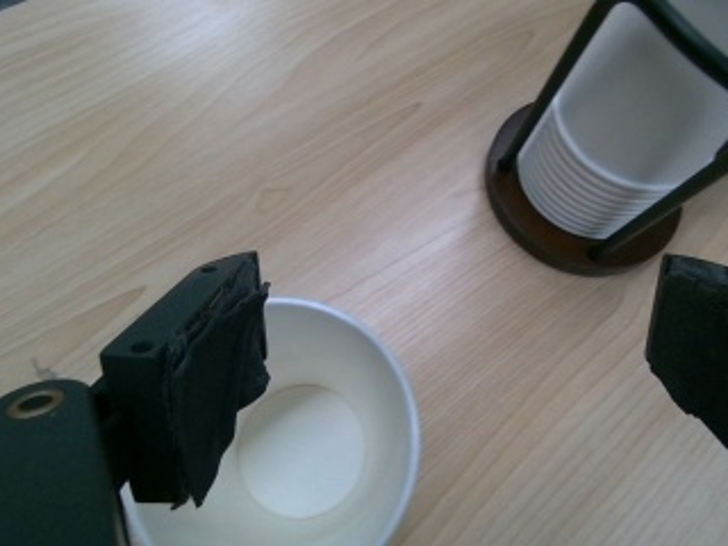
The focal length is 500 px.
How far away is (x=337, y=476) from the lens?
20.9cm

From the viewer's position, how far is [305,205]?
0.257 metres

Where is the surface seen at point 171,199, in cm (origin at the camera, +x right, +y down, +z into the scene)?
(-9.6, -3.7, 25.6)

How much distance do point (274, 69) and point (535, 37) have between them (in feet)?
0.544

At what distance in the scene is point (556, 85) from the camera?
7.62 inches

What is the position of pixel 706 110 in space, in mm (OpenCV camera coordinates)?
(119, -57, 161)

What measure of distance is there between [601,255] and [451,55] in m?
0.156

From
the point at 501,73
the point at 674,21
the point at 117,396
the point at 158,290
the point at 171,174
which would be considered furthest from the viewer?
the point at 501,73

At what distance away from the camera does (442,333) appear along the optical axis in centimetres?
23.3

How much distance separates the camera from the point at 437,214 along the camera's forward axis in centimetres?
25.7

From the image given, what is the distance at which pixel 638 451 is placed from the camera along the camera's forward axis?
214 mm

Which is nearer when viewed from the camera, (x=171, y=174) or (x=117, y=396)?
(x=117, y=396)

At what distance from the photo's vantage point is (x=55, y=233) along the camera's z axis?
248 millimetres

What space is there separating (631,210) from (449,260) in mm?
87

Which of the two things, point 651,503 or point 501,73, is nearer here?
point 651,503

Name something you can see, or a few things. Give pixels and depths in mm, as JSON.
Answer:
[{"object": "loose cup", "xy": [319, 456], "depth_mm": 212}]

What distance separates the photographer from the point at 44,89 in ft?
0.916

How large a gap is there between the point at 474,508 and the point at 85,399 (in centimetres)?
18.1
